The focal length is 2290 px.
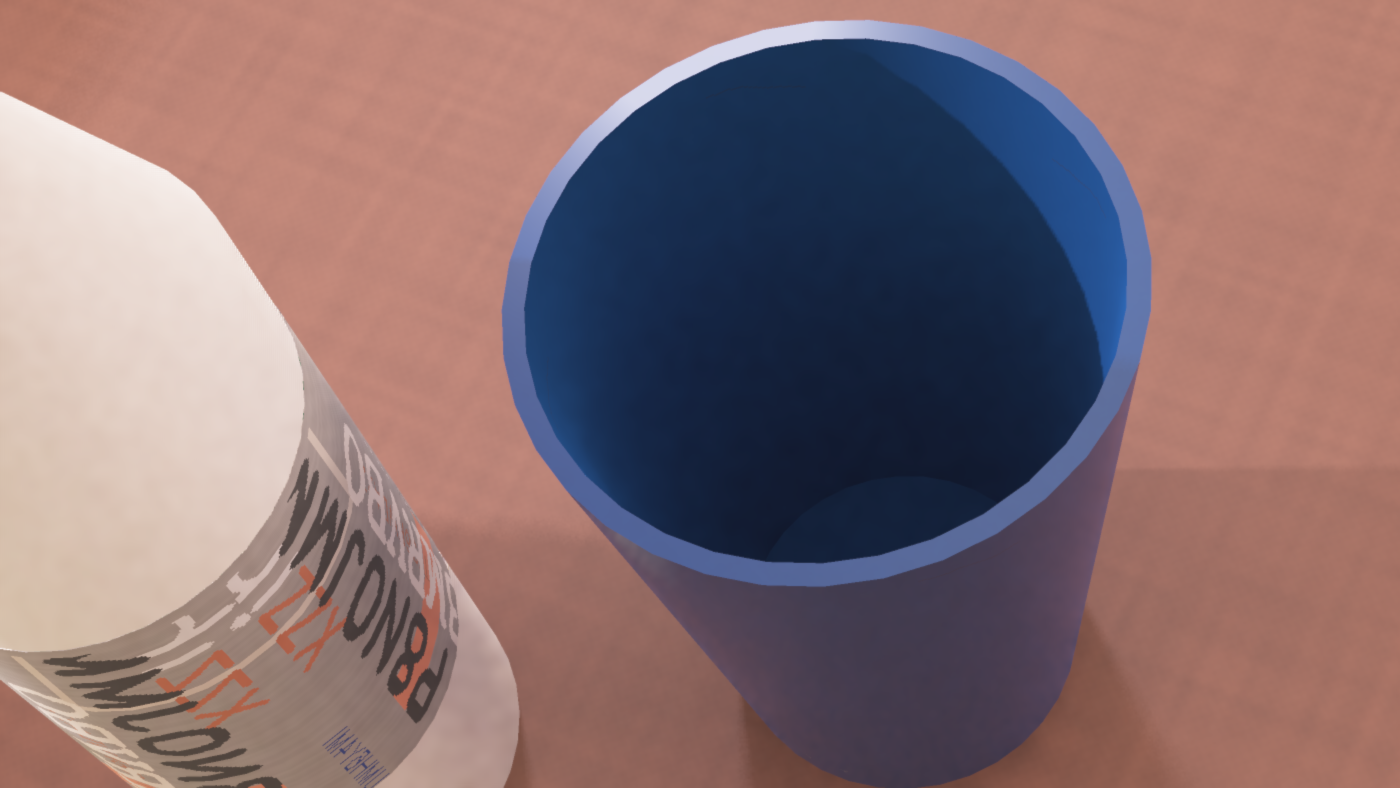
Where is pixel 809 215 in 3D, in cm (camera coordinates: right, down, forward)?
(1.6, -2.6, 33.9)

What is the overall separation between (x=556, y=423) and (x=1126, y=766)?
12.9cm

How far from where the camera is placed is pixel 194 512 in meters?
0.273

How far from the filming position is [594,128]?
308mm

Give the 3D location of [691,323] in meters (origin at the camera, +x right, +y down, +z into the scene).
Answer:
(-0.001, -0.011, 0.344)

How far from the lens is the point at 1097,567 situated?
1.273 feet

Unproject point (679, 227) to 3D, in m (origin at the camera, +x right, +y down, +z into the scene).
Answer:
(-0.003, -0.024, 0.329)

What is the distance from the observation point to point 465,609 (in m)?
0.368

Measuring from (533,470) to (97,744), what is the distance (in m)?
0.116

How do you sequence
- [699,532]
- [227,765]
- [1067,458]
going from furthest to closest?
[699,532], [227,765], [1067,458]

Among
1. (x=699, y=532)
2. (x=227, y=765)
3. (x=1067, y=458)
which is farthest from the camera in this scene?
(x=699, y=532)

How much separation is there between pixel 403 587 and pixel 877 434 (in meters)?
0.094

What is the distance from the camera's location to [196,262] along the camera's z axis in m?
0.270

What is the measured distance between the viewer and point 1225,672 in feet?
1.232

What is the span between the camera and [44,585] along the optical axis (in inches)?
10.53

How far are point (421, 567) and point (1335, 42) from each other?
205 mm

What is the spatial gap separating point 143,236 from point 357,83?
0.208 meters

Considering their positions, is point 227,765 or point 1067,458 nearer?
point 1067,458

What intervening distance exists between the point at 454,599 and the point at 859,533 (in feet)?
0.246

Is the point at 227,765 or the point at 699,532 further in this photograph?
the point at 699,532

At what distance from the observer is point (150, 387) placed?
260 mm

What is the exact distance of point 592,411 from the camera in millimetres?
319
